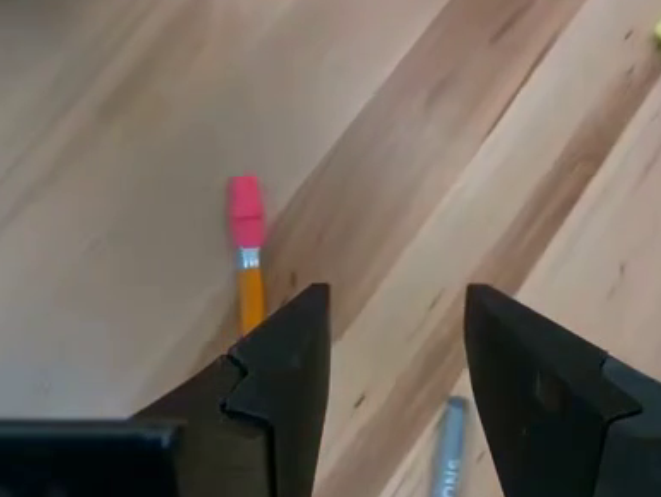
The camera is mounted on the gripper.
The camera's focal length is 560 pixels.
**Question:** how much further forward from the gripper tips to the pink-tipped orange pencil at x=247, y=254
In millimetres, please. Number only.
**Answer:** 78

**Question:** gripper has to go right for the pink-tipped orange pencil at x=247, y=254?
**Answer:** No

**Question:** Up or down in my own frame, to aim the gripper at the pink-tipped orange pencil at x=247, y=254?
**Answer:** down

